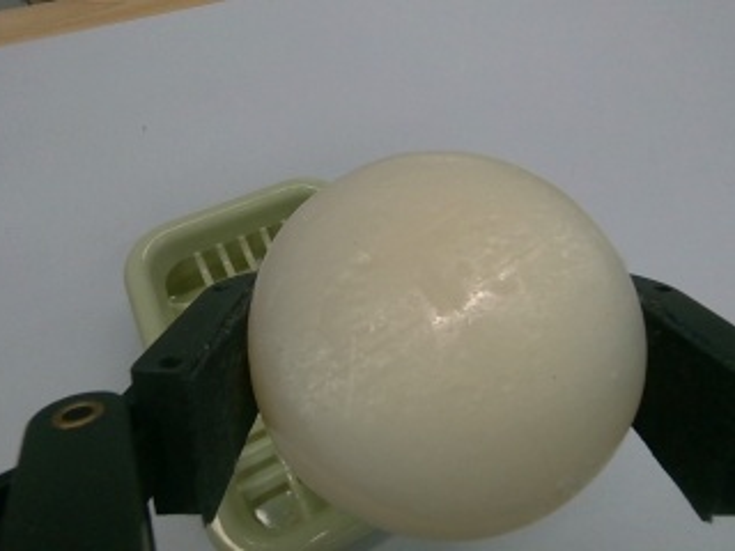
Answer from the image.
estimated depth of the pale green tray seen at (196, 260): 19 cm.
the spot at (235, 83) or the ball seen at (446, 345) in front: The ball seen at (446, 345).
the spot at (598, 317) camera range: 7 cm.
which nearer the spot at (63, 152) vs the spot at (19, 267): The spot at (19, 267).
